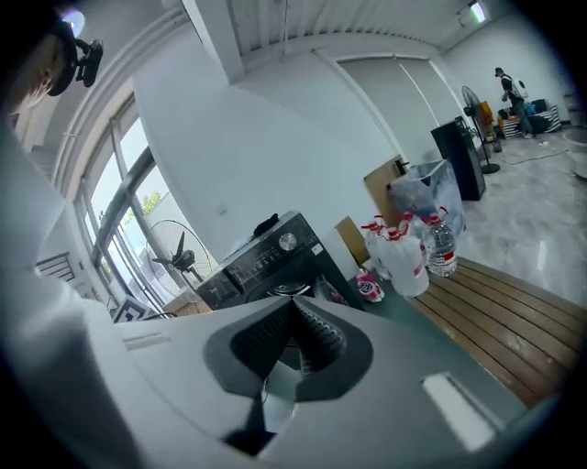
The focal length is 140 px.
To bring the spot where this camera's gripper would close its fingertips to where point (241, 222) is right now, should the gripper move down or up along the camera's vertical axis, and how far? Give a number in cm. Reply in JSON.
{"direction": "up", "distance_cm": 11.6}

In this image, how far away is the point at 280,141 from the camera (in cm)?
118.0

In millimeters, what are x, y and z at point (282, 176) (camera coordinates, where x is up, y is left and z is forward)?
(486, 109, 1234)

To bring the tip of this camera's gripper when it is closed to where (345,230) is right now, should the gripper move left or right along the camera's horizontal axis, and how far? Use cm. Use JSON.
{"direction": "right", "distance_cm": 50.5}

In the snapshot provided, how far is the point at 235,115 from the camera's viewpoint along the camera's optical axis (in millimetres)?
1096

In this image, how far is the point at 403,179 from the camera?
114.4 cm

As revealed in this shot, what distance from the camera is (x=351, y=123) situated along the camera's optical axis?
119.5cm

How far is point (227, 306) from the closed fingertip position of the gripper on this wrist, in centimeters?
60.5

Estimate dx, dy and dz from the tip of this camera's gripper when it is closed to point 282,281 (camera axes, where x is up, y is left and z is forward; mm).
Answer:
(-165, 41, 438)

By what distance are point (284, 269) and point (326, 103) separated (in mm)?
1642

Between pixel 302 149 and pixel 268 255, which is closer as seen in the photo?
pixel 268 255

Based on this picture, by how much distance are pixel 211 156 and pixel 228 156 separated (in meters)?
0.188

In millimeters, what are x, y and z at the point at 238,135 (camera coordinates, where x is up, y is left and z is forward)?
(905, 530, 1137)

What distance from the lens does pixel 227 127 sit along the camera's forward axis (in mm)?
1113

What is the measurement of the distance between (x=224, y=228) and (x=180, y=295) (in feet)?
2.799

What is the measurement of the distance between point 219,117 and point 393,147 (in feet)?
6.283

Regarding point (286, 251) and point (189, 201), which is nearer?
point (286, 251)

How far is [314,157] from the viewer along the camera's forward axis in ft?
4.024

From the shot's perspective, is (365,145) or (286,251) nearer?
(286,251)

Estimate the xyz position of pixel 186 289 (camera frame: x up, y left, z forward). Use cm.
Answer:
(-60.7, 107.4, 112.0)

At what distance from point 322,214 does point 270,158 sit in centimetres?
72.5

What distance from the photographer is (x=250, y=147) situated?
1169 mm

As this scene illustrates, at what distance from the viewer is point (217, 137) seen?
3.680 feet

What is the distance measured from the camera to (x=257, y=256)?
0.524m

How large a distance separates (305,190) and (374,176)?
2.479 feet
